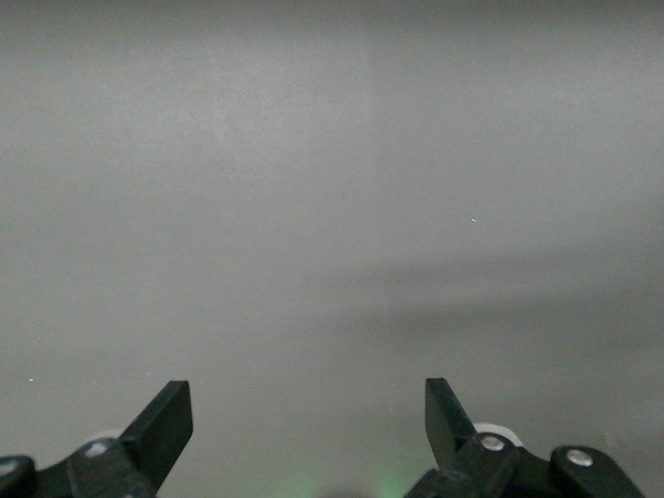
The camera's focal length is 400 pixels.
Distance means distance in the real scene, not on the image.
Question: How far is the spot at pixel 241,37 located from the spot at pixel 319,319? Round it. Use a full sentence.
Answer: Taking depth into account, the spot at pixel 241,37 and the spot at pixel 319,319 are 41 cm apart.

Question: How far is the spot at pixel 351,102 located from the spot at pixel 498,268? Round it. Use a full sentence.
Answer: Taking depth into account, the spot at pixel 351,102 and the spot at pixel 498,268 are 32 cm apart.

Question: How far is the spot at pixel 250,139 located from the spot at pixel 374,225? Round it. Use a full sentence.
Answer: Taking depth into account, the spot at pixel 250,139 and the spot at pixel 374,225 are 21 cm apart.

